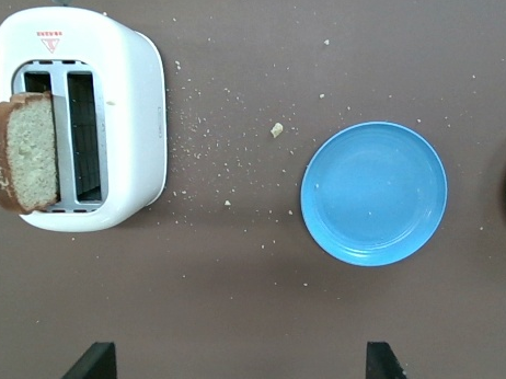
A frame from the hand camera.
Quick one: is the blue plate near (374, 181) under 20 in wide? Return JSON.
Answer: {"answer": true}
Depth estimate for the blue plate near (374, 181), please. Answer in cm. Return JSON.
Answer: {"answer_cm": 58.5}
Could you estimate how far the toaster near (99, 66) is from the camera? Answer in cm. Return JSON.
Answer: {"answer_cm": 40.4}
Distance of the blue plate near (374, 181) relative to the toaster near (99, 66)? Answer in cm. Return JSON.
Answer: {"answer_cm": 37.2}
